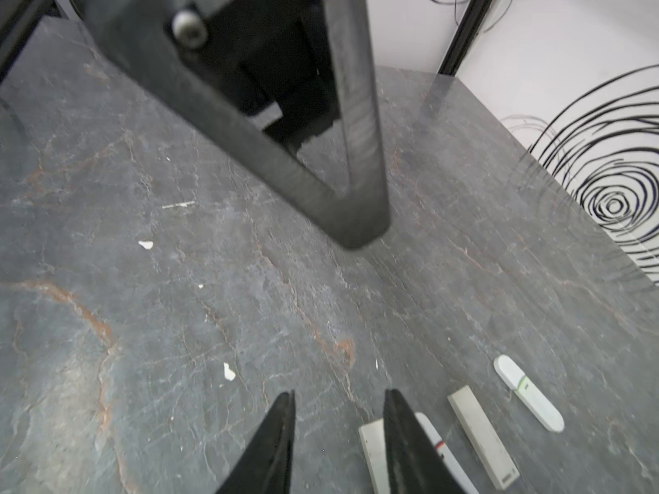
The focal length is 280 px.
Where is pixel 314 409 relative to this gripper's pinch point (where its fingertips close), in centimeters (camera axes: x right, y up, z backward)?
(-1.4, -5.0, -8.7)

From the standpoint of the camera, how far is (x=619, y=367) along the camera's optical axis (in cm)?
25.5

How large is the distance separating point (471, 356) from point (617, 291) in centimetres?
24.5

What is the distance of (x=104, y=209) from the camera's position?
23.3cm

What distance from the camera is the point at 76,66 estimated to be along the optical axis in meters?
0.33

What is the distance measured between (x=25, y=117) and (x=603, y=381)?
1.916 feet

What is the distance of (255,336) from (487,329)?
203 mm

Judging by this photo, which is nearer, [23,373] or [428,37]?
[23,373]

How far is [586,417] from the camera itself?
22.0 cm

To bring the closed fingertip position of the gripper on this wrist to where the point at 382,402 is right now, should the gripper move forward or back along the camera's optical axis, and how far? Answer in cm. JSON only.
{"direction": "forward", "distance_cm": 9.9}

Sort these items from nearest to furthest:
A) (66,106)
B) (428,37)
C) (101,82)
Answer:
1. (66,106)
2. (101,82)
3. (428,37)

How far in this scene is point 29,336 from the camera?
174 millimetres

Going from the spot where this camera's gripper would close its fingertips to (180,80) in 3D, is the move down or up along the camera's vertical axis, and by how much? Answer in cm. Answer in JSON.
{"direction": "up", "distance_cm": 8.7}

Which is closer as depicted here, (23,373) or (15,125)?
(23,373)

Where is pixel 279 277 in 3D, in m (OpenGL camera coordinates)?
(-0.042, -0.024, -0.232)

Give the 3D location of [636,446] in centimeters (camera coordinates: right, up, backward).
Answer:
(25.0, -15.1, -21.5)

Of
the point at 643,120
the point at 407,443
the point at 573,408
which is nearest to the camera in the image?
the point at 407,443

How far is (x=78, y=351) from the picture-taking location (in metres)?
0.17

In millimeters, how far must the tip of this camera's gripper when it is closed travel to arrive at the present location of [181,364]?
133

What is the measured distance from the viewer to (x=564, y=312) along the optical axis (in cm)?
28.0

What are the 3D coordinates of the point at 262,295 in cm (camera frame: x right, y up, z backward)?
(-5.3, -3.6, -22.0)

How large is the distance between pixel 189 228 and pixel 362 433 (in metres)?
0.20

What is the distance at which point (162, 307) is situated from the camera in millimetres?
200

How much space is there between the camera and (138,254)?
0.22m

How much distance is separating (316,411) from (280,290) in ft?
0.28

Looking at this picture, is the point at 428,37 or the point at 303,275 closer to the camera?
the point at 303,275

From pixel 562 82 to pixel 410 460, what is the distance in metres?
0.63
